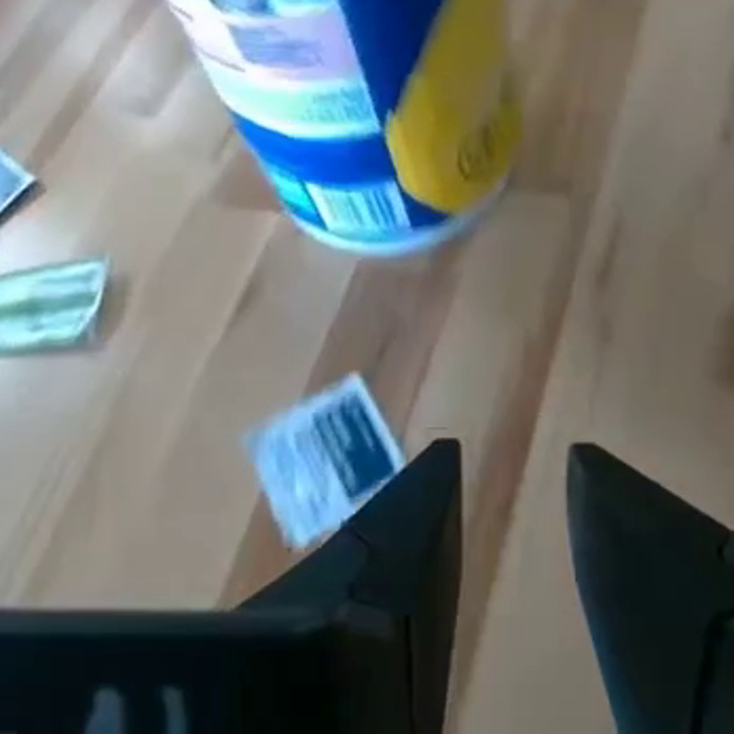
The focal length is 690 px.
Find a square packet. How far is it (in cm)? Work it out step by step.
Pixel: (326, 457)
Opposite edges: (265, 496), (389, 428)
Size in the image = √((389 - 265)² + (496 - 428)²) = 141 px
Actual size ≈ 5.2 cm
Depth = focal length · actual size / size in the image = 690 · 5.2 / 141 = 25.4 cm
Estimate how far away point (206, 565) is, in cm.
24.2
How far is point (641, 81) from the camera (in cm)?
32.4
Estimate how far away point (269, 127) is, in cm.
23.1
